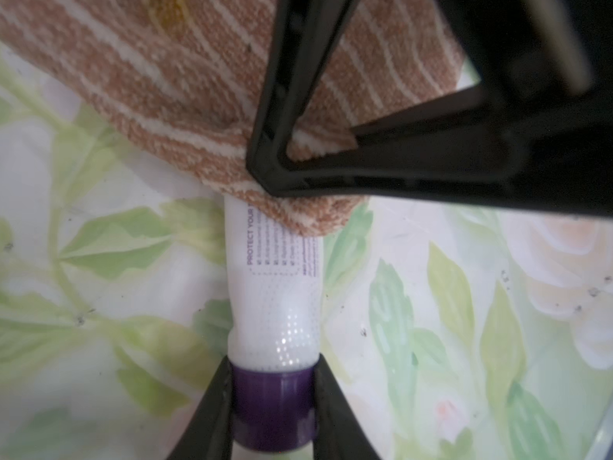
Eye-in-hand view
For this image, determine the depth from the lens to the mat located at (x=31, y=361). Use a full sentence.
The mat located at (x=31, y=361) has a depth from the camera of 7.6 centimetres.
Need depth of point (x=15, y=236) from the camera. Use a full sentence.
Point (x=15, y=236) is at a depth of 7.8 centimetres.
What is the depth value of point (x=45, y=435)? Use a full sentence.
From the lens, point (x=45, y=435) is about 7.4 centimetres away.
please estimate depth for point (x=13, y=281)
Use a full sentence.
The estimated depth of point (x=13, y=281) from the camera is 7.7 centimetres.
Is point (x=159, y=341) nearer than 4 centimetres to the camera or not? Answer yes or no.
no
